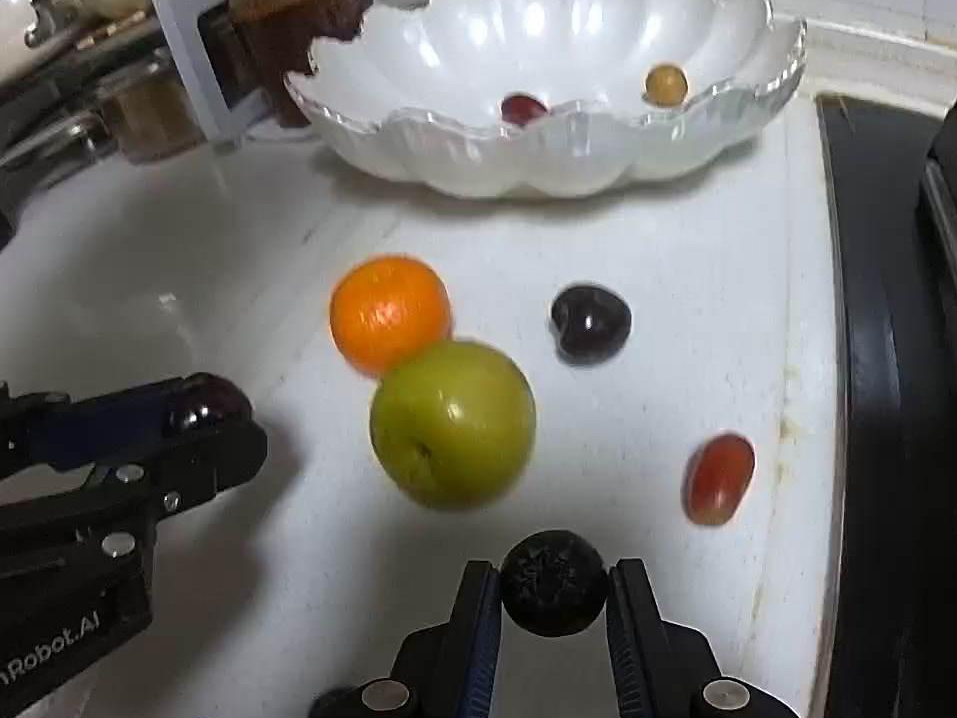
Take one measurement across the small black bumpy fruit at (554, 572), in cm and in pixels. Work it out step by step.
Physical size: about 2.2 cm
Opposite edges: (554, 530), (554, 638)
Size in the image = 638 - 530 = 108 px
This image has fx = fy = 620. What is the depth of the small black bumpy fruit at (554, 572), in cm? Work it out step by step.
Depth = focal length * physical size / size in the image = 620 * 2.2 / 108 = 12.6 cm
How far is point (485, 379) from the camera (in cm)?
16.4
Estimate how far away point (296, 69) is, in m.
0.35
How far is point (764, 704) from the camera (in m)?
0.07
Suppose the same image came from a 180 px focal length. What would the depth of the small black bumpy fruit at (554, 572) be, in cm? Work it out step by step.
Depth = focal length * physical size / size in the image = 180 * 2.2 / 108 = 3.7 cm
